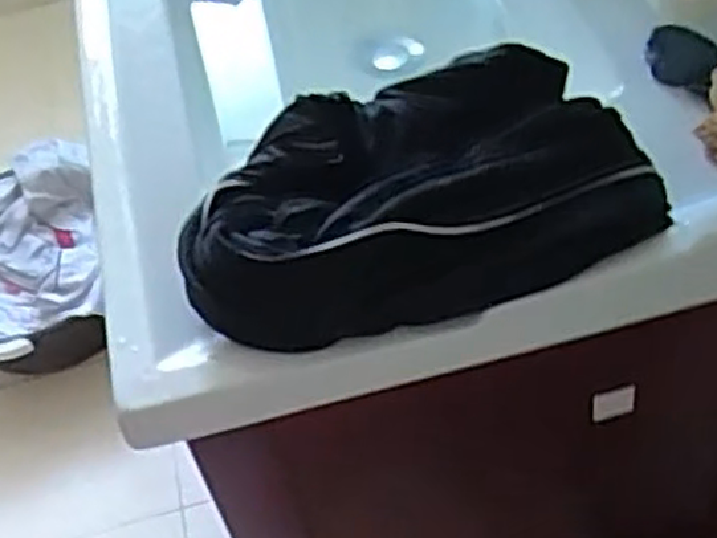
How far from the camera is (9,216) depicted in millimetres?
1565

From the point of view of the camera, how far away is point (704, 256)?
0.501 meters

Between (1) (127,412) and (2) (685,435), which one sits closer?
(1) (127,412)

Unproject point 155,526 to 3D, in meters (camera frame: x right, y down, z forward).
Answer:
(-0.279, 0.355, 1.346)

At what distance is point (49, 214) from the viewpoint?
1581mm

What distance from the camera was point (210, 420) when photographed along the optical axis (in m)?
0.502

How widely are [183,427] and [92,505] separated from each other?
0.978 metres

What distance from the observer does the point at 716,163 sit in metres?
0.581

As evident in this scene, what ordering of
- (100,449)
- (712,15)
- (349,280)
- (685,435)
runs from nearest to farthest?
(349,280) < (712,15) < (685,435) < (100,449)

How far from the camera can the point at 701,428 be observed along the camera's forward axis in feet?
2.603

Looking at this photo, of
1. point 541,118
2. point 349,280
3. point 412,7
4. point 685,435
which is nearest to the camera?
point 349,280

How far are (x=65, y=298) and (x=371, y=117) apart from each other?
1.023 metres

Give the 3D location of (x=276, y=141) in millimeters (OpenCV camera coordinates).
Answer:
(-46, -72, 547)

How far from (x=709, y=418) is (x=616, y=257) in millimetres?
355

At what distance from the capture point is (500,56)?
1.787 ft

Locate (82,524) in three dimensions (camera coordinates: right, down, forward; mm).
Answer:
(-389, 360, 1381)

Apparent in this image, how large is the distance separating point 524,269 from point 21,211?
1.247m

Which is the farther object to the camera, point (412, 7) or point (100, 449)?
point (100, 449)

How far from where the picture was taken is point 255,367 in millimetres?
493

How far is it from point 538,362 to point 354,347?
0.330m

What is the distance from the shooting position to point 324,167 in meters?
0.529

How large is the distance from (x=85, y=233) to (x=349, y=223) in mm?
1160

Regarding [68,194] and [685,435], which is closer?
[685,435]
